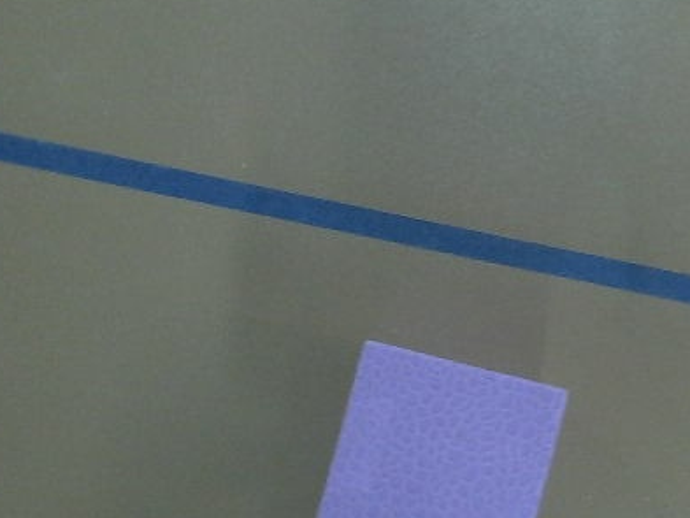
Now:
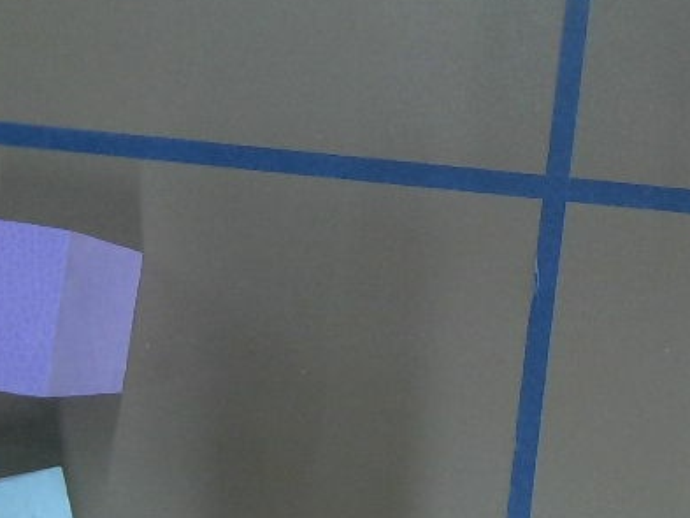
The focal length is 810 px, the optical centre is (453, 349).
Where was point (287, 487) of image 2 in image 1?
out of view
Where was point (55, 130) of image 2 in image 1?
[445, 227]
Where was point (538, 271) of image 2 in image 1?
out of view
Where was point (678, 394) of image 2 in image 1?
out of view
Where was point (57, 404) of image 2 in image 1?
out of view
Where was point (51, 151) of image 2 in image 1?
[438, 251]
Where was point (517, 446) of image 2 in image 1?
out of view
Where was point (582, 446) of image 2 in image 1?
out of view
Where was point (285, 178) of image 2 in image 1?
out of view
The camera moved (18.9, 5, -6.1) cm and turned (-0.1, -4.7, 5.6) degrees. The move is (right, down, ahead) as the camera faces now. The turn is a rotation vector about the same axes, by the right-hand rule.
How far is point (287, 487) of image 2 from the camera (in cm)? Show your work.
Match in image 1: out of view, so can't triangulate
Estimated depth ≈ 34.6 cm
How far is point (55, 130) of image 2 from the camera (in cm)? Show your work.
Match in image 1: (445, 227)
Lens distortion: small
Corrected for the turn = (445, 227) rotated by (0.1, 4.7, -5.6) degrees = (499, 223)
Parallax in x = 499 - 55 = 444 px
Pixels from centre = 499 - 453 = 46 px
Depth = (focal length * move right - pixels from centre * move ahead) / parallax = (810 * 18.9 - 46 * (-6.1)) / 444 = (15309 - (-280.6)) / 444 = 15589.6 / 444 = 35.1 cm
